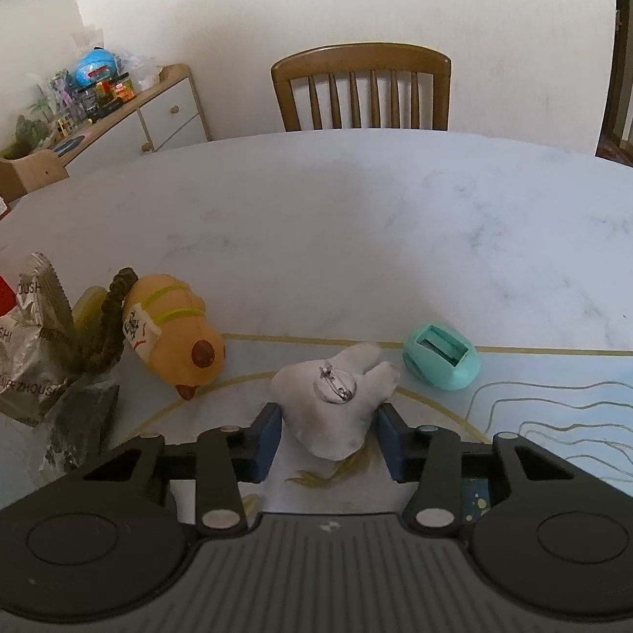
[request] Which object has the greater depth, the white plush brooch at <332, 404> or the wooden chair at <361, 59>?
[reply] The wooden chair, by depth.
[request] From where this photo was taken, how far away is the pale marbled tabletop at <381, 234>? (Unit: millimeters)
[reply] About 253 mm.
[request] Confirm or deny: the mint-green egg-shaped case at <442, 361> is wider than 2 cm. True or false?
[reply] True
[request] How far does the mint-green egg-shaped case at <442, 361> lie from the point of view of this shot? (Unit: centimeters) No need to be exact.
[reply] The camera is 16 cm from the mint-green egg-shaped case at <442, 361>.
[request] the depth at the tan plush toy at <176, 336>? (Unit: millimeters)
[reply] 166 mm from the camera.
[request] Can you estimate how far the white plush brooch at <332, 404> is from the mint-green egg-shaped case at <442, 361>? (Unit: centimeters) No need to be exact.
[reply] It comes to 6 cm.
